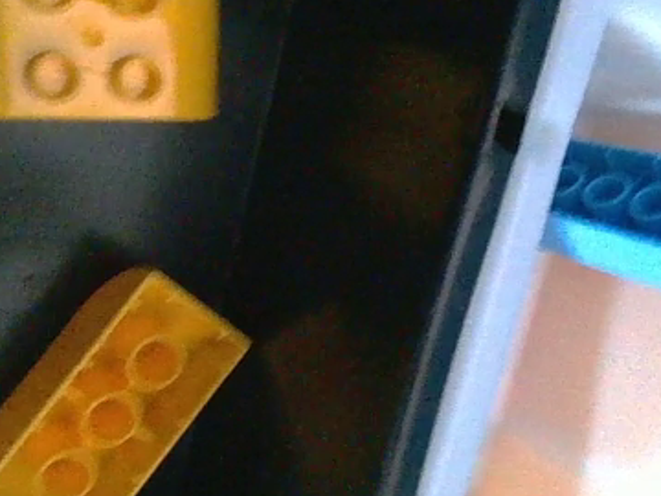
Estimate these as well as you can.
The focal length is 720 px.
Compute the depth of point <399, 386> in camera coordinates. 13.0 centimeters
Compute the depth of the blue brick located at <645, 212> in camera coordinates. 19.8 centimeters
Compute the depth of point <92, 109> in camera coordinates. 13.6 centimeters
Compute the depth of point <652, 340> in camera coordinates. 21.8 centimeters
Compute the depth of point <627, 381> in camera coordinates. 22.3 centimeters
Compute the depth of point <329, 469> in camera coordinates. 14.3 centimeters
